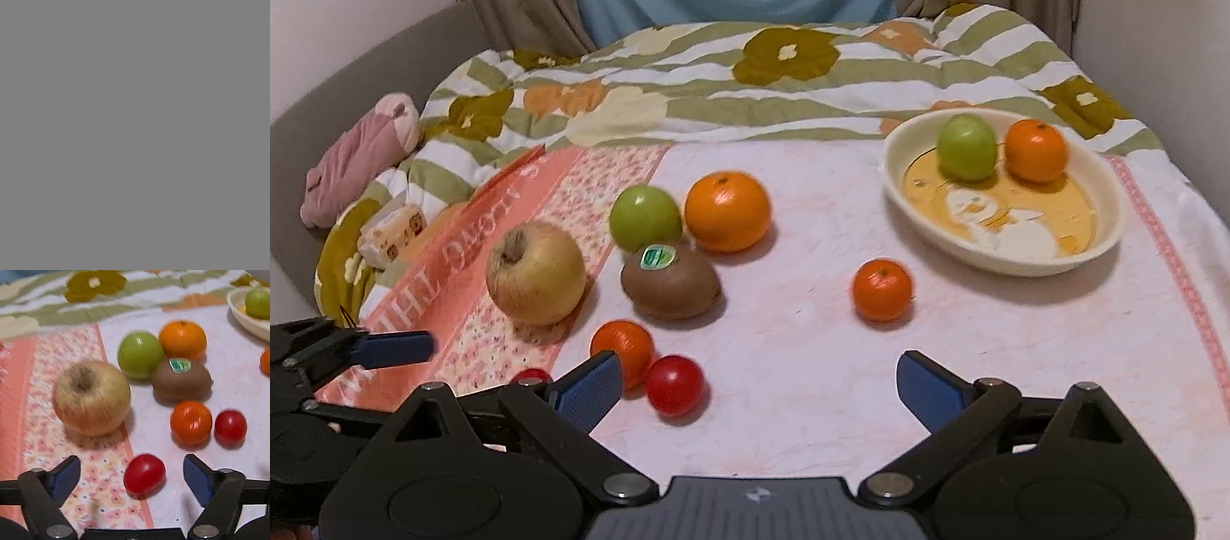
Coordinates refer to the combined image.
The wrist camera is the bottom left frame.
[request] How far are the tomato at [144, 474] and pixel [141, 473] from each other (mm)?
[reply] That's roughly 3 mm.
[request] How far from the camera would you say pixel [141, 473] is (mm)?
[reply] I'd estimate 185 mm.
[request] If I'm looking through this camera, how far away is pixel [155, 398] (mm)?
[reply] It's 271 mm away.
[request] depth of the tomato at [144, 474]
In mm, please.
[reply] 185 mm, roughly.
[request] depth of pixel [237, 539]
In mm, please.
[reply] Approximately 55 mm.
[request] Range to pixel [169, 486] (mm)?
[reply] It's 199 mm away.
